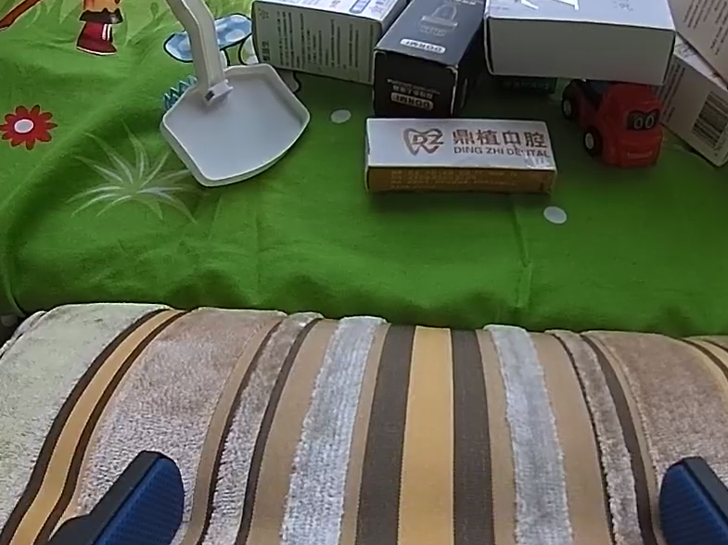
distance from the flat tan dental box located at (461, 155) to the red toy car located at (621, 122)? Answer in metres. about 0.077 m
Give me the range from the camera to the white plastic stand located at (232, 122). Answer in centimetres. about 23.2 cm
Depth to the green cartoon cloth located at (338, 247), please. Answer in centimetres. about 21.6 cm
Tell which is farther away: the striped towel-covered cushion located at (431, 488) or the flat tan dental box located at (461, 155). the flat tan dental box
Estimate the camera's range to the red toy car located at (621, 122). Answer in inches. about 9.3 in
